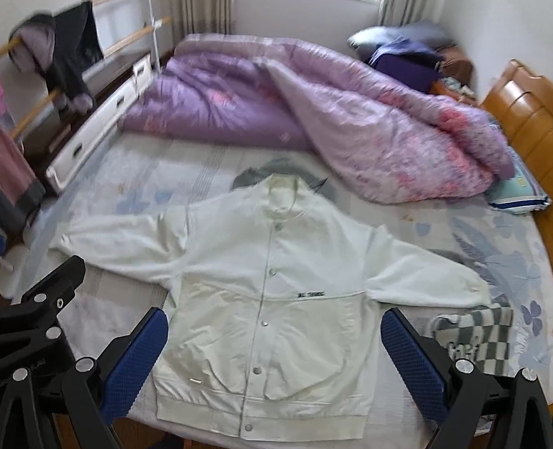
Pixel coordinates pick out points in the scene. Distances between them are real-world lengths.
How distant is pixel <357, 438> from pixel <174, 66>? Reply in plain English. Measured point to point, pixel <174, 66> and pixel <357, 438> are 153.8 cm apart.
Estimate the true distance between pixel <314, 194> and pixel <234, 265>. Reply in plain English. Measured point to point, pixel <314, 194> and pixel <234, 265> are 31.4 cm apart.
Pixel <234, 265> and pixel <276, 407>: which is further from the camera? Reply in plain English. Checking pixel <234, 265> against pixel <276, 407>, the farther from the camera turns out to be pixel <234, 265>.
